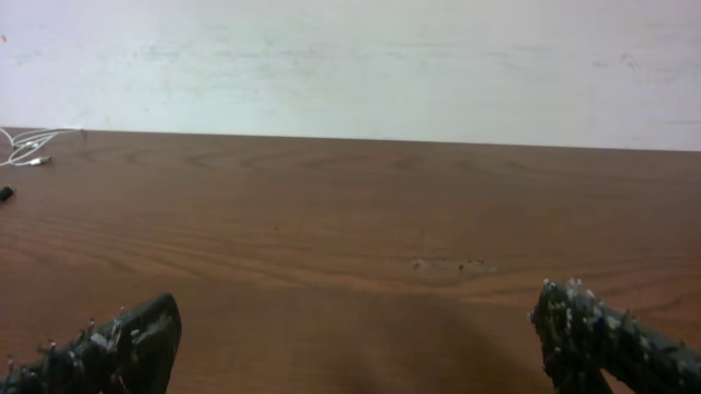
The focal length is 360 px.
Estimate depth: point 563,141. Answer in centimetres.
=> I'd say 57.3 centimetres.
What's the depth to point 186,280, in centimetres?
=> It's roughly 33.9 centimetres from the lens.
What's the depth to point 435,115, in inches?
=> Roughly 22.8 inches.
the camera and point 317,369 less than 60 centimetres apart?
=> Yep.
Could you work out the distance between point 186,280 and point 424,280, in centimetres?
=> I'd say 22.6 centimetres.
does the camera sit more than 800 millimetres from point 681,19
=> Nope.
